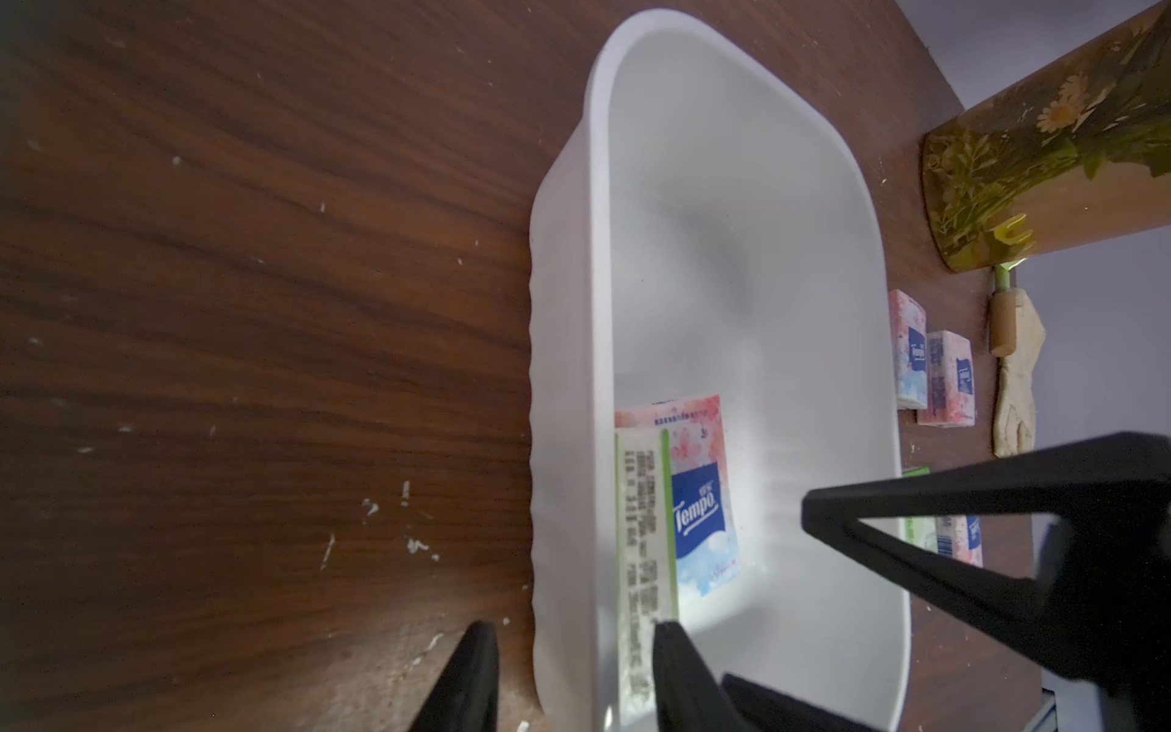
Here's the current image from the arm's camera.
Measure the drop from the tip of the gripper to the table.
61 mm
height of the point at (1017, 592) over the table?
108 mm
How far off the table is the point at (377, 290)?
0 mm
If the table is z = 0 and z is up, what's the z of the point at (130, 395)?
0 mm
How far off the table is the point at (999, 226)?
46 mm
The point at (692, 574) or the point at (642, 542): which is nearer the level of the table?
The point at (692, 574)
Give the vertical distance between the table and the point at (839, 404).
43 mm
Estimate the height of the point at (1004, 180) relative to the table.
54 mm
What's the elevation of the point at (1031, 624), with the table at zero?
112 mm
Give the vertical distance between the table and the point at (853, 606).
47 mm
